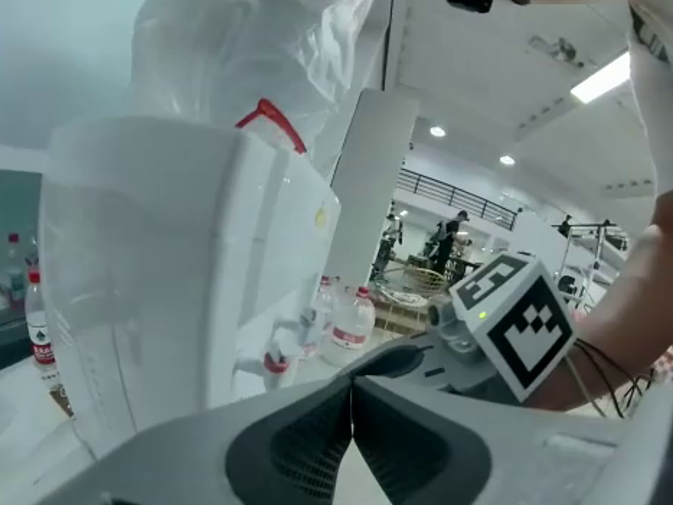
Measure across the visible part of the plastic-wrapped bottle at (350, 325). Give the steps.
Actual size ≈ 24.0 cm
Endpoints: (334, 321), (372, 332)
Apparent size = √((372 - 334)² + (332 - 321)²) = 40 px
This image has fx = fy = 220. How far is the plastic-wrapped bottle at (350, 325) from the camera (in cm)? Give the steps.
Distance = focal length × actual size / apparent size = 220 × 24.0 / 40 = 132.0 cm
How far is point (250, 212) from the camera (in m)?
0.099
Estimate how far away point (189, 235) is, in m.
0.086
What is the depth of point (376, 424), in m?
0.081
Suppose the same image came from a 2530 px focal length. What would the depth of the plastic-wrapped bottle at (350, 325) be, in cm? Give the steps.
Distance = focal length × actual size / apparent size = 2530 × 24.0 / 40 = 1518.0 cm
